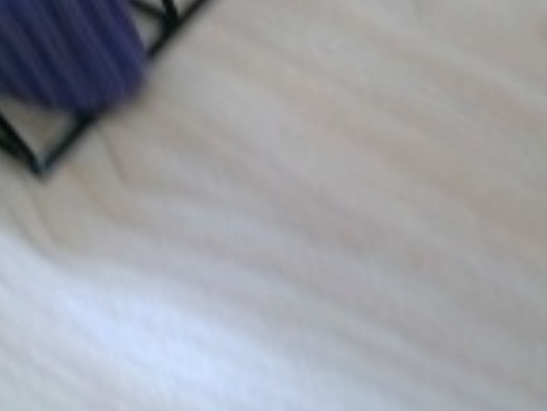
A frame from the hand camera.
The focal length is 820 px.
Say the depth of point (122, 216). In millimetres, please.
219 millimetres.
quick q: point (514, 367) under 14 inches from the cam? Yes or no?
Yes.
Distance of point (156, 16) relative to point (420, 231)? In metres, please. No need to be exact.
0.11 metres.
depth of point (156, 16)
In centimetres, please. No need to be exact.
25 centimetres.
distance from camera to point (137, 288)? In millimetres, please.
209 millimetres.
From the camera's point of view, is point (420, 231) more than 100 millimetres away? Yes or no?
Yes.
